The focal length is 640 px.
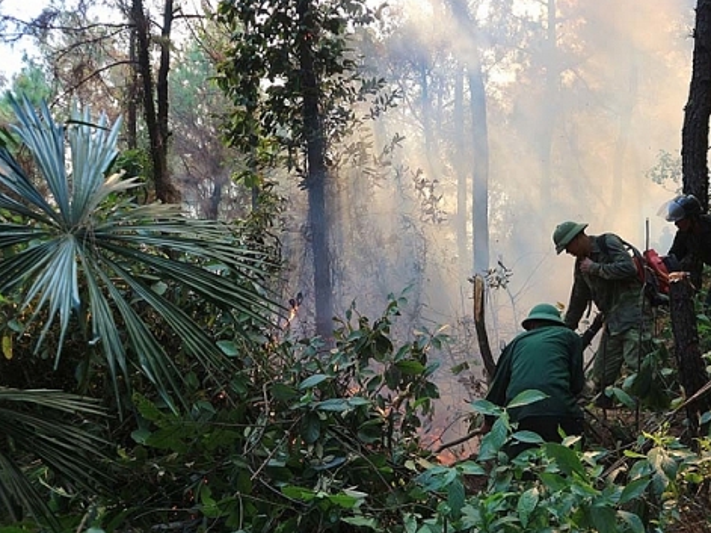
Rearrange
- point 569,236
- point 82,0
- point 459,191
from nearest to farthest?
point 569,236 → point 82,0 → point 459,191

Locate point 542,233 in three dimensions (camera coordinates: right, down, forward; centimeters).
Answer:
(912, -162, 3088)

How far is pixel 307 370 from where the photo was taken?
300 cm

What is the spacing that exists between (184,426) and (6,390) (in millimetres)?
565

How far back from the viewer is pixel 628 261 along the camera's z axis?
4.59 meters

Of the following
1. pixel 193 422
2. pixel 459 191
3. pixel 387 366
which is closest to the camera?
pixel 193 422

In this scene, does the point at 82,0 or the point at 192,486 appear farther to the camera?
the point at 82,0

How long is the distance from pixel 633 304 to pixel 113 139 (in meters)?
3.94

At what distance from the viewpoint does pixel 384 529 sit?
2230 mm

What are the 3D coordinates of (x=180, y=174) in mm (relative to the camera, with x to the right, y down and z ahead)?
(-4471, -2356, 16553)

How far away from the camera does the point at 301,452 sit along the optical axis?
2502 millimetres

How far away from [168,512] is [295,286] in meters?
8.68

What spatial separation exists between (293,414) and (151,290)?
747 mm

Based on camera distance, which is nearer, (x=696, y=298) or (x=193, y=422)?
(x=193, y=422)

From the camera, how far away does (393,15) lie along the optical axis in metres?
19.0

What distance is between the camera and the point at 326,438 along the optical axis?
2.52 m

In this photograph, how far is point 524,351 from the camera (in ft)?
11.4

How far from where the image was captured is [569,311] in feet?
16.3

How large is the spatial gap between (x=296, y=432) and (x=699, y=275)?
394 cm

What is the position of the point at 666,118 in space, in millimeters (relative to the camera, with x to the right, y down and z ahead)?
(16738, -7963, 33861)

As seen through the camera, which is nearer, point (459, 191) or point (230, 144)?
point (230, 144)

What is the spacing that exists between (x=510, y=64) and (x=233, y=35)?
2533 cm

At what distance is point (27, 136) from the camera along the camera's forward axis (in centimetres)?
212
